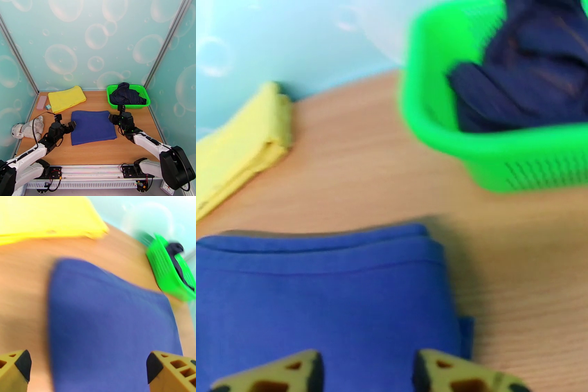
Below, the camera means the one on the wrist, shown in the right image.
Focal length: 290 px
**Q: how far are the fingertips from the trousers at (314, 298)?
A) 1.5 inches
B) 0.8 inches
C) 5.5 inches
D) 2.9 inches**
C) 5.5 inches

